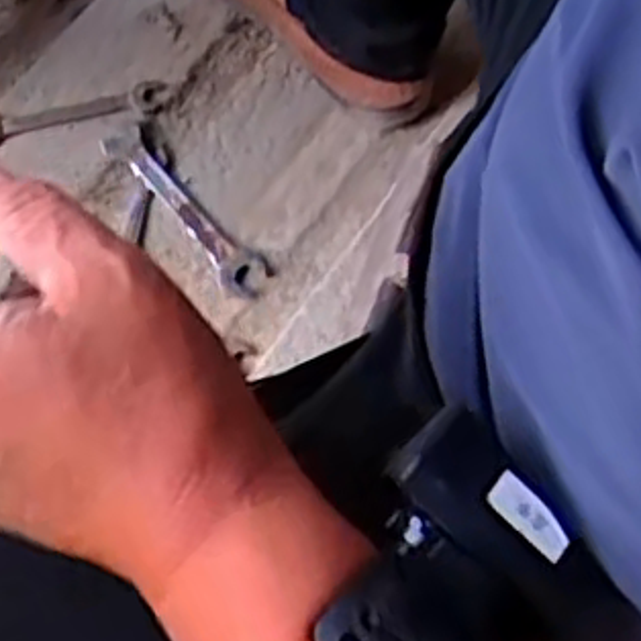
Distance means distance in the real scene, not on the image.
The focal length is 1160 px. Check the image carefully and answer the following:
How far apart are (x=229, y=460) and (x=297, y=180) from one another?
0.650 metres

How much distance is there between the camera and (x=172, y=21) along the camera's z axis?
0.965 m

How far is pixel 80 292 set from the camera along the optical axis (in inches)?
11.67

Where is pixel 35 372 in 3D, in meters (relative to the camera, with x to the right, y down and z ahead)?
(-0.071, 0.013, 0.287)

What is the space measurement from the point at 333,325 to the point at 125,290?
1.919ft

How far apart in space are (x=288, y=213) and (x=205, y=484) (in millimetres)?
639

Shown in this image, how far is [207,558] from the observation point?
0.957ft

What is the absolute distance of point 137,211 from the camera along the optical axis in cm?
90.4

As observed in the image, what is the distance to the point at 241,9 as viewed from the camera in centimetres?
91.4

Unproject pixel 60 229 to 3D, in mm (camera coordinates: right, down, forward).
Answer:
(-69, -24, 304)

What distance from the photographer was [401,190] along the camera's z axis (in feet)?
3.043

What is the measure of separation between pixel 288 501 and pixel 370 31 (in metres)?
0.580

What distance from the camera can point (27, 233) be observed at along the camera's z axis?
1.006ft

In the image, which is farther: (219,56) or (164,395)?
(219,56)

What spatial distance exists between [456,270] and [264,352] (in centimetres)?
45.8

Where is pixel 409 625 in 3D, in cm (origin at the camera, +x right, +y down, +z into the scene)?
(2.0, 7.2, 28.8)

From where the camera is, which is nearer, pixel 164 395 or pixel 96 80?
pixel 164 395

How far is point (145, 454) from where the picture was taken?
0.293 meters

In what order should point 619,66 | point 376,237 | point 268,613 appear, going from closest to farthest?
point 268,613 → point 619,66 → point 376,237

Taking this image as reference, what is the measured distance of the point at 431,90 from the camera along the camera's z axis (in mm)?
930

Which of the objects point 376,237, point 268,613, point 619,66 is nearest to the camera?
point 268,613

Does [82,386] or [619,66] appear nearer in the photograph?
[82,386]

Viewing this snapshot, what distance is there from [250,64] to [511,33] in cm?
44.2
